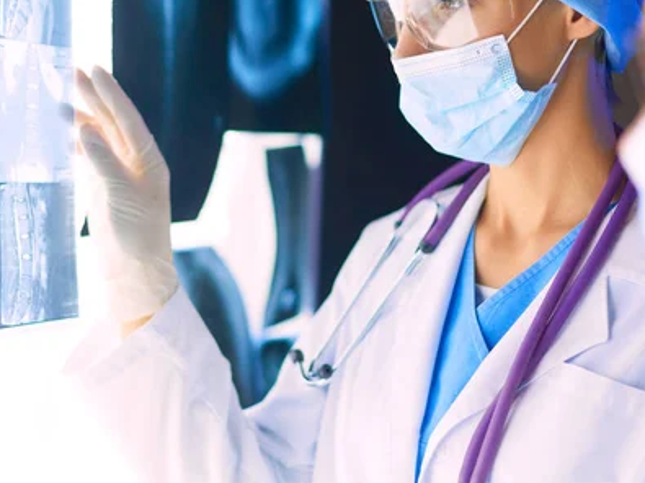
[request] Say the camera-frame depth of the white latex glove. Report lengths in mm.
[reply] Its depth is about 1099 millimeters.
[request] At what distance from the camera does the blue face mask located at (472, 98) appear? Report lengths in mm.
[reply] About 1095 millimeters.
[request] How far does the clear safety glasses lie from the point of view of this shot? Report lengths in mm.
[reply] Maybe 1095 millimeters.
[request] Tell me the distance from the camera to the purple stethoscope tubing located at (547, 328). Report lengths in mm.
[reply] Maybe 1061 millimeters.
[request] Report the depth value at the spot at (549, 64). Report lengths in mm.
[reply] 1108 millimeters.
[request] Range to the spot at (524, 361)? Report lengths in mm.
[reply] Approximately 1038 millimeters.
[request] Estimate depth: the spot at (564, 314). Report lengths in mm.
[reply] Its depth is about 1063 millimeters.
